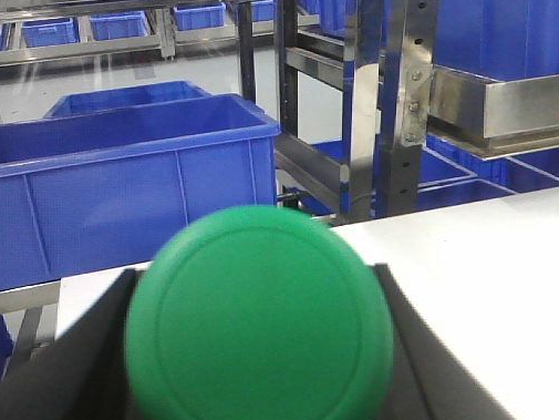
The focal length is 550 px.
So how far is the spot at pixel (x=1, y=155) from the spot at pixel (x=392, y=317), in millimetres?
approx. 1021 millimetres

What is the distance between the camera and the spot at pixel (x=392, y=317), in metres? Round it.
approx. 0.10 metres

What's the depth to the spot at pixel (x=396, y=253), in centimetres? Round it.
approx. 69 centimetres

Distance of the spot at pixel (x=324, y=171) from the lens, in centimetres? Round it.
approx. 105 centimetres

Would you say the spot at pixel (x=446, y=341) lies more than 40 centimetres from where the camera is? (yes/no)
yes

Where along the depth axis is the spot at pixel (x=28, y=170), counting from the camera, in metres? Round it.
approx. 0.66 metres

